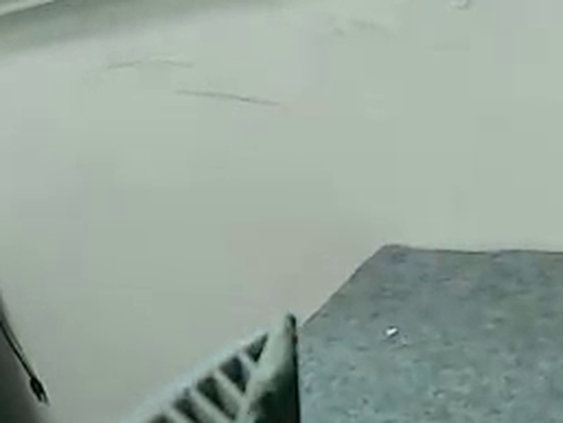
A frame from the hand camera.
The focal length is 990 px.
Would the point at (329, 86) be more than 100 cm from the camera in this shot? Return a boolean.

false

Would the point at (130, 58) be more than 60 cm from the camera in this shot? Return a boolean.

true

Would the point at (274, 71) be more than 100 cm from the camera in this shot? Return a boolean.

false

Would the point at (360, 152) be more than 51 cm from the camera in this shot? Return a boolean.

true

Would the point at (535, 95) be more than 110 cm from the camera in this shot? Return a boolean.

false

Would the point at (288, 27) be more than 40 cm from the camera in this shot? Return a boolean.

true

